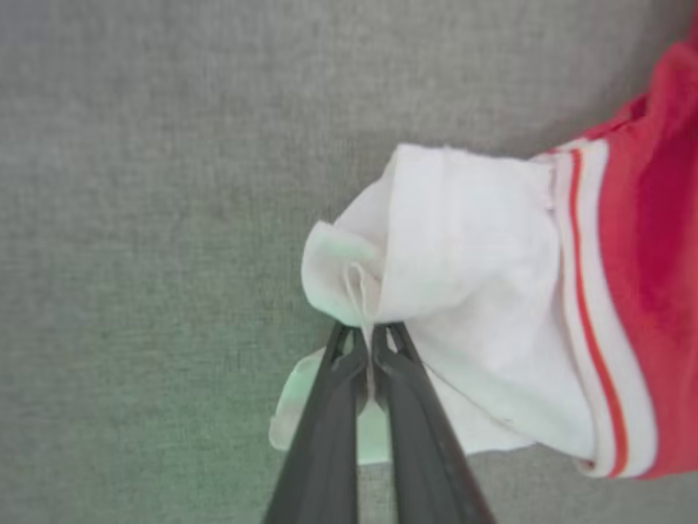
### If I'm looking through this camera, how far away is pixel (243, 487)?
Looking through the camera, pixel (243, 487) is about 111 millimeters away.

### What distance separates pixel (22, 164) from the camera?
From the viewpoint of this photo, pixel (22, 164) is 98 millimeters away.

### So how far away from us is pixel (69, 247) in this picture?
From the lens, pixel (69, 247) is about 100 millimeters away.

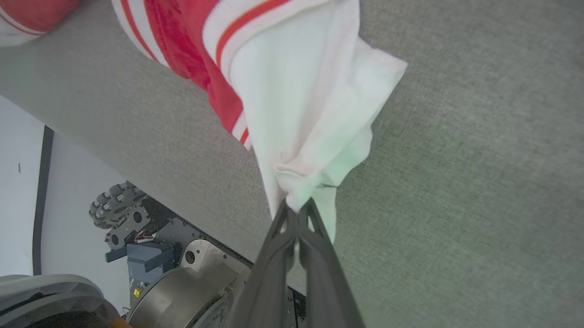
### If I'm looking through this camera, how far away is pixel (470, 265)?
Looking through the camera, pixel (470, 265) is about 122 millimeters away.

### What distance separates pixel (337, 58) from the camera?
From the viewpoint of this photo, pixel (337, 58) is 96 millimeters away.

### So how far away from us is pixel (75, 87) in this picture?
From the lens, pixel (75, 87) is about 221 millimeters away.

